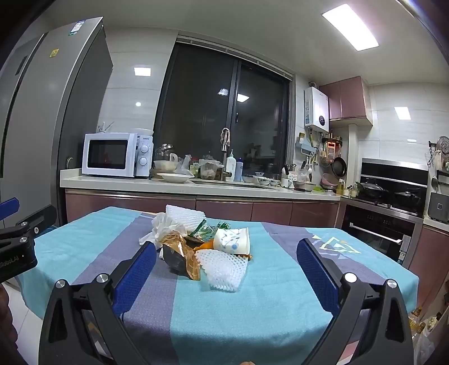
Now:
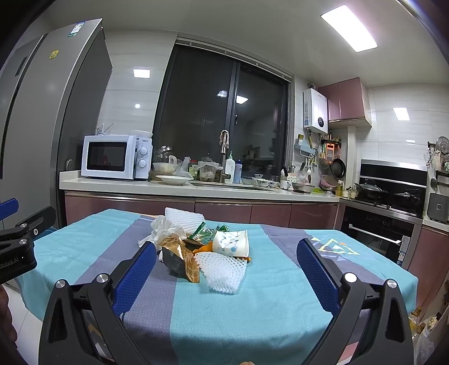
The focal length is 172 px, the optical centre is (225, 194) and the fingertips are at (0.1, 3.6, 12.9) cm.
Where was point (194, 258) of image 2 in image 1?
[194, 256]
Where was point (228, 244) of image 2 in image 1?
[229, 242]
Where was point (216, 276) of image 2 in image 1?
[217, 273]
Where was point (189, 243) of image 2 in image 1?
[190, 240]
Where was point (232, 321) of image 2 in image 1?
[233, 319]
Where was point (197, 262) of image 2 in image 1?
[197, 260]
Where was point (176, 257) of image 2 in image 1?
[177, 254]
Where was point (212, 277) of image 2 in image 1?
[213, 275]
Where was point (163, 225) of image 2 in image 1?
[164, 222]
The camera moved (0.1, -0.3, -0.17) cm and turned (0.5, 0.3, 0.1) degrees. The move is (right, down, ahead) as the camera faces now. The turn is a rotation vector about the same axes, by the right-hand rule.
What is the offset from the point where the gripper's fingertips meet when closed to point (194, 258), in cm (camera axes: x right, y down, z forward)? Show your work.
In image 1: (194, 256)
Lens distortion: small
Without the rotation = (194, 256) rotated by (-0.5, -0.3, -0.1) degrees = (193, 258)
Parallax in x = 193 - 194 = -1 px, too small to triangulate
Depth ≈ 28.1 cm
Right of the camera ≈ -5.4 cm
Down from the camera ≈ 11.1 cm
From the fingertips = (right, down, depth) - fingertips = (-5.4, 11.1, 28.1) - (0.1, 3.6, 12.9) = (-5.5, 7.5, 15.2) cm
Between the fingers? no
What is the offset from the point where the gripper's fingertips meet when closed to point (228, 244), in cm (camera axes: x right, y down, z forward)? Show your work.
In image 1: (229, 242)
Lens distortion: small
Without the rotation = (229, 242) rotated by (-0.5, -0.3, -0.1) degrees = (228, 244)
Parallax in x = 228 - 228 = 0 px, too small to triangulate
Depth ≈ 32.9 cm
Right of the camera ≈ 0.6 cm
Down from the camera ≈ 9.9 cm
From the fingertips = (right, down, depth) - fingertips = (0.6, 9.9, 32.9) - (0.1, 3.6, 12.9) = (0.5, 6.3, 20.0) cm
Between the fingers? no
